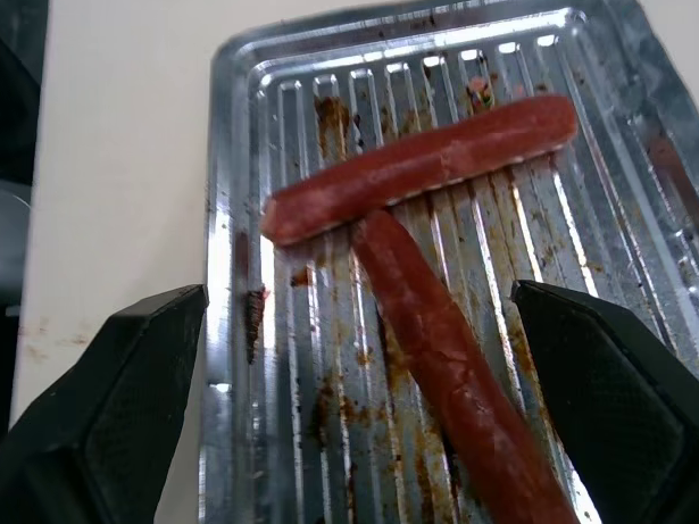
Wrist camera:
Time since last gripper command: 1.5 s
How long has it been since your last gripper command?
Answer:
It has been 1.5 seconds.
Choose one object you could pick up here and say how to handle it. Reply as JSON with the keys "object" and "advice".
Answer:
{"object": "sausage", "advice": "Grip it gently across its middle, since it may be soft and slippery, and lift it straight up."}
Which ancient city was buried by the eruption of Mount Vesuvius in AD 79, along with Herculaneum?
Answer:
Pompeii
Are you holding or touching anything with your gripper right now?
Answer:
No, my fingers are open and nothing is held between them.
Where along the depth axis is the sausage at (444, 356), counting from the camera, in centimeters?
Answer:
11.4 centimetres.
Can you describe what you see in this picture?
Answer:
Two reddish-brown sausages lie on a ribbed, shiny metal tray with brown stains, on a pale surface, with my two black gripper fingers at the lower edges.
